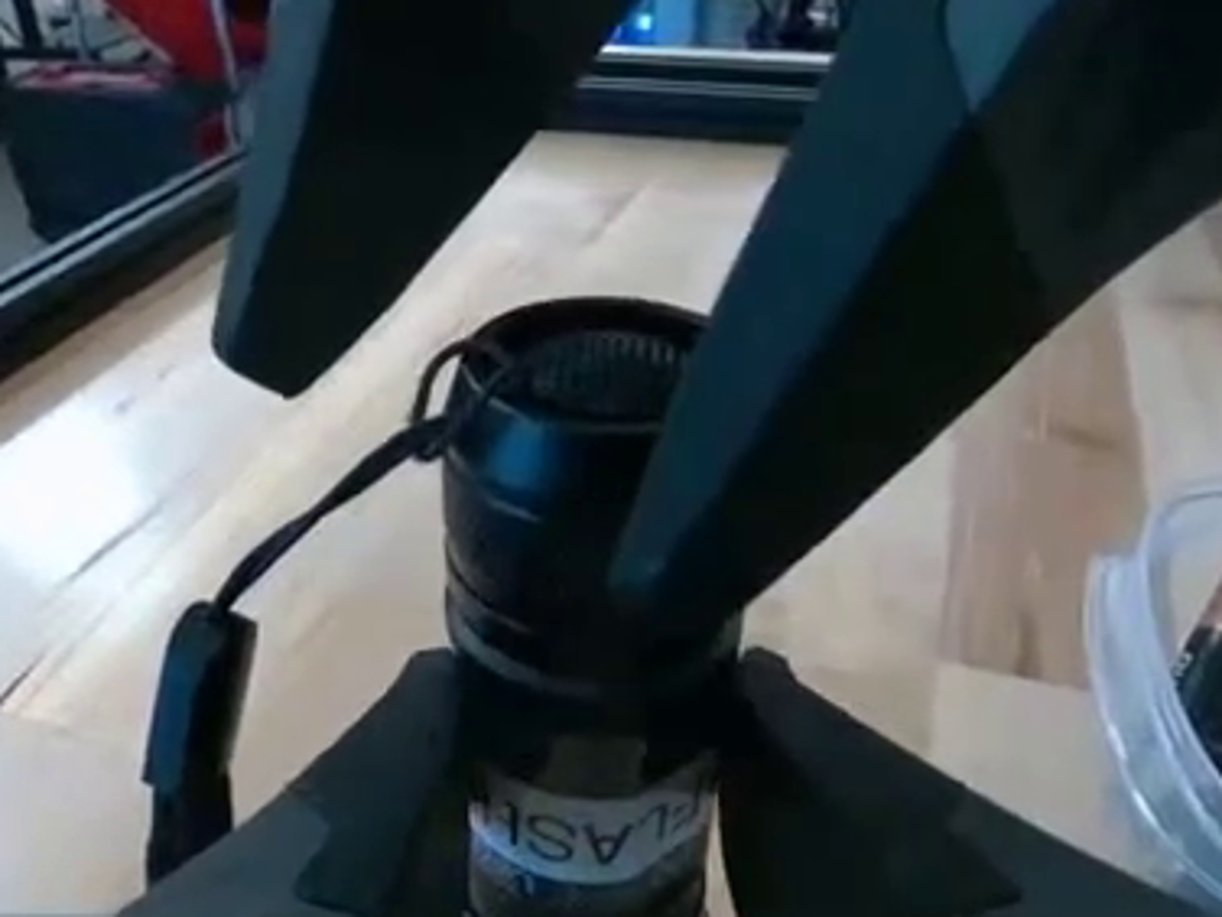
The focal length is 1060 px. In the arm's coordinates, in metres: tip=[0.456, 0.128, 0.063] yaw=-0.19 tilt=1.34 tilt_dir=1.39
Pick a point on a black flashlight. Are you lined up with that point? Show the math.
Black flashlight: pixel (583, 573)
Going straight down, the gripper lands at: (595, 699)
Error right in the image ≈ -0.002 m
Error up in the image ≈ -0.012 m, ignoring height (the point only appears above the landing spot because of the viewpoint)
Image right, in the arm's axes = (cos(yaw), sin(yaw)) = (cos(-0.19), sin(-0.19)) = (0.982, -0.189)
Image up, in the arm's axes = (-sin(yaw), cos(yaw)) = (0.189, 0.982)
Move = error right × image right + error up × image up = -0.002 × (0.982, -0.189) + (-0.012) × (0.189, 0.982) = (-0.004, -0.011) m
Goal = tip + move = (0.456, 0.128) + (-0.004, -0.011) = (0.452, 0.117) m
Length of the move = √((-0.004)² + (-0.011)²) = 0.012 m
Lined up (within 0.02 m)? 0.012 < 0.02, so yes
